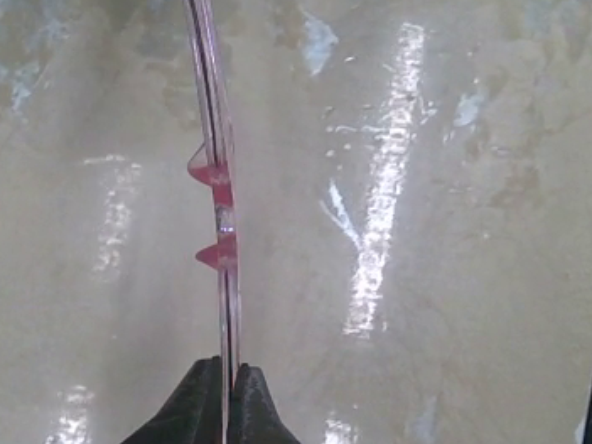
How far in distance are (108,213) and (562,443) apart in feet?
0.684

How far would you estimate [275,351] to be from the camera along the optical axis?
26.0 cm

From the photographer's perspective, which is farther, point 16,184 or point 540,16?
point 540,16

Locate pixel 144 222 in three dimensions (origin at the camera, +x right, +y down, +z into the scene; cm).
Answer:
(-6.0, 0.0, 25.9)

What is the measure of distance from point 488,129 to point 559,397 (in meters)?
0.116

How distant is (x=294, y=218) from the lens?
10.52 inches

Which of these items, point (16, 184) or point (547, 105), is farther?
point (547, 105)

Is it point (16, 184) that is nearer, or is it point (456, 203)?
point (16, 184)

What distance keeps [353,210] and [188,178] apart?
0.068 meters

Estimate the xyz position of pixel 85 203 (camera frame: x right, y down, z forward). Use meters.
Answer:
(-0.083, -0.007, 0.257)

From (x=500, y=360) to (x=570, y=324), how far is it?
0.034m

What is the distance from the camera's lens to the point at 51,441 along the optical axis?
0.801 feet

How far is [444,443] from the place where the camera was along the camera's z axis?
0.265m

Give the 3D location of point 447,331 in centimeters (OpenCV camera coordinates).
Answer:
(6.2, 4.5, 27.0)

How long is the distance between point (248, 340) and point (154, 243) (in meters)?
0.053

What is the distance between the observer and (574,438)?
10.72 inches

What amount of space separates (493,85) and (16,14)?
19.7 cm

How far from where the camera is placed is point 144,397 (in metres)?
0.251

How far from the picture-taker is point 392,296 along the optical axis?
26.9 cm

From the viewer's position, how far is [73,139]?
0.850 ft

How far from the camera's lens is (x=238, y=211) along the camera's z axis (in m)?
0.265
